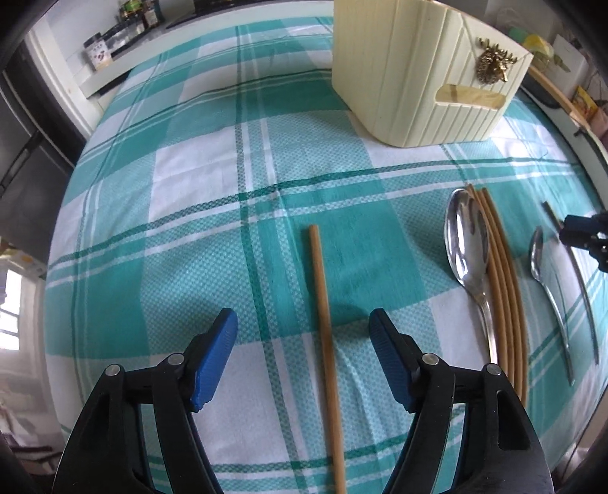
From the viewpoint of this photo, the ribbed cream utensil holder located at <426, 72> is 3.9 inches away.
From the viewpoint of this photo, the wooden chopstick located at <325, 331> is 4.7 inches away.
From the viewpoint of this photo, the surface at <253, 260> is 5.4 inches away.
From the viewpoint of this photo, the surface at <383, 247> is 5.4 inches away.
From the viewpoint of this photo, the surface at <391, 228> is 5.6 inches away.
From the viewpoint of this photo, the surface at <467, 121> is 5.6 inches away.
